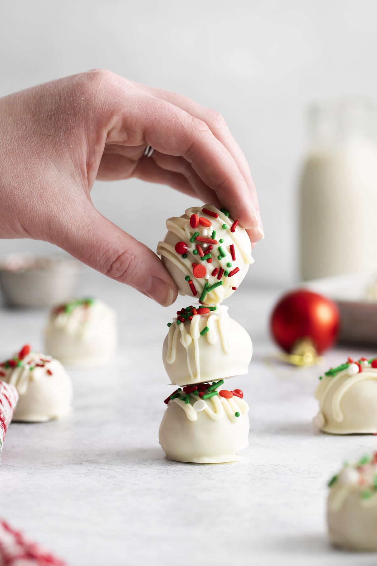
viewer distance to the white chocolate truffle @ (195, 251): 399 mm
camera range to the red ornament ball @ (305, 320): 577 mm
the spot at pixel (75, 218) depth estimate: 400 mm
